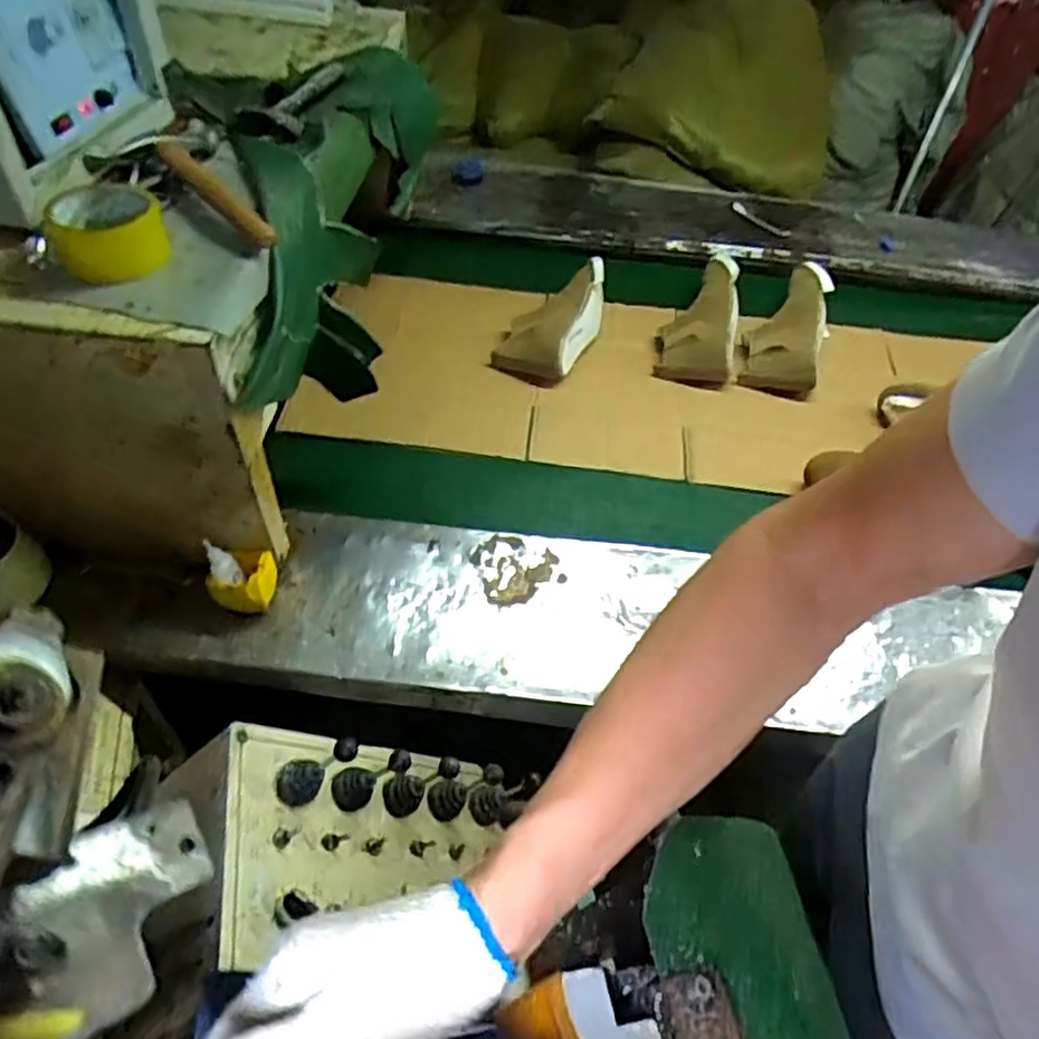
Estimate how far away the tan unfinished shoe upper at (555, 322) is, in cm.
128.6
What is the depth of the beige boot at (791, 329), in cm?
126.2
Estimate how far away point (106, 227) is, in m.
0.68
